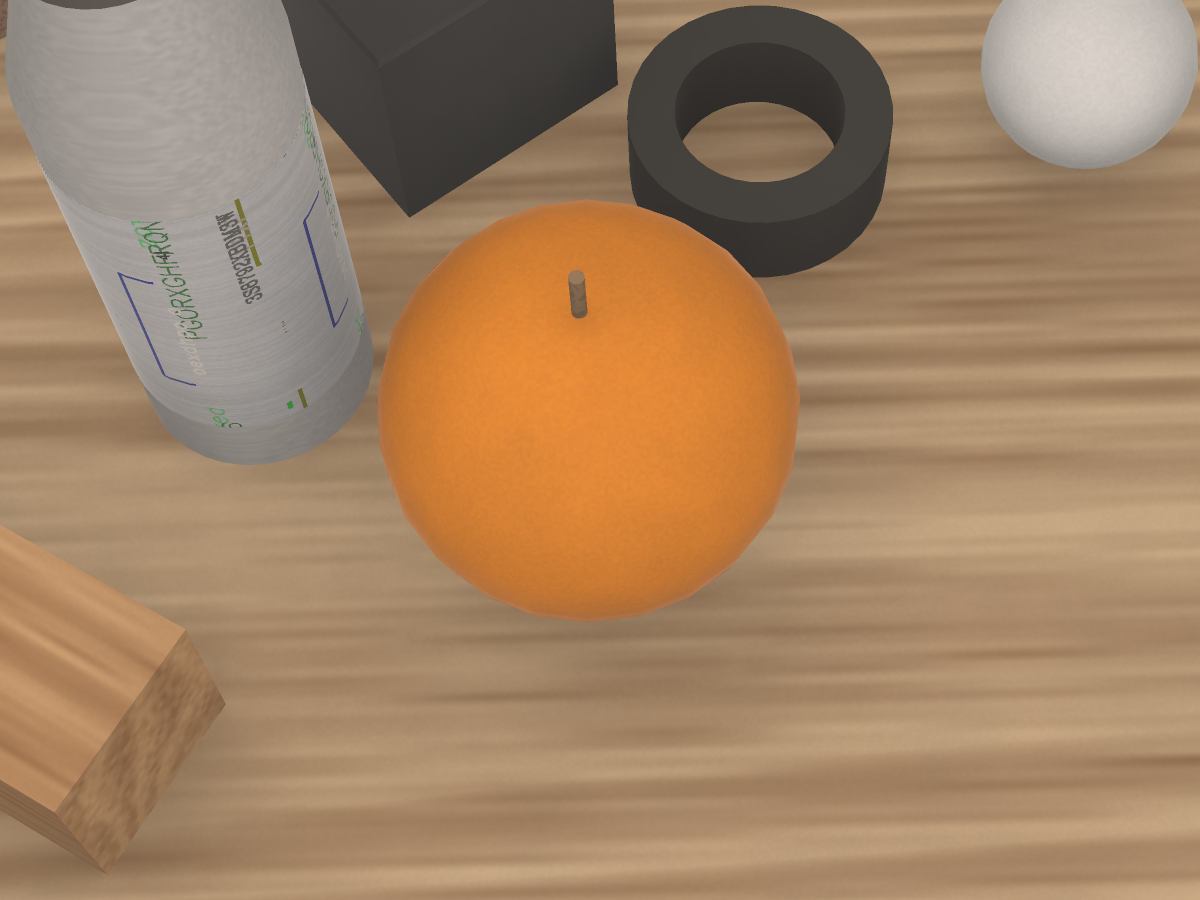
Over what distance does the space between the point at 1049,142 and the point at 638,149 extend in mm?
76

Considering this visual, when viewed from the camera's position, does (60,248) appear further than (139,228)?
Yes

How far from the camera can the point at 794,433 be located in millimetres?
359

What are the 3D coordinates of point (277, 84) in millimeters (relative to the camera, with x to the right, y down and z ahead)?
(-48, -54, 324)

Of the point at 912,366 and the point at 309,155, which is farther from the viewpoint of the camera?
the point at 912,366

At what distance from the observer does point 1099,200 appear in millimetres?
422

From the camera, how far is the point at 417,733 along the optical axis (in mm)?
378

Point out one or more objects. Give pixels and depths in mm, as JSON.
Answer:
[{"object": "ball", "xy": [1089, 76], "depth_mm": 394}]

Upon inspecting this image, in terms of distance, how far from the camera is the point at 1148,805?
36.7cm

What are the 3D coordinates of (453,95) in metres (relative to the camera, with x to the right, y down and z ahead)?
(-0.027, -0.065, 0.404)

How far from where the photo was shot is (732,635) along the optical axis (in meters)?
0.384

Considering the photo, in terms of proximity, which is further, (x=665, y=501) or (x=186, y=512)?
(x=186, y=512)

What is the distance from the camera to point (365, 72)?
39.1 cm

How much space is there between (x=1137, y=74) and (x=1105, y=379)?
5.5 cm

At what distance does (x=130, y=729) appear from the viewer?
1.148ft

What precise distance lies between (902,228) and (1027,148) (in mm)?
28

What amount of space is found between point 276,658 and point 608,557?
0.246 feet

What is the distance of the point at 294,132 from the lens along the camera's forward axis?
1.101ft
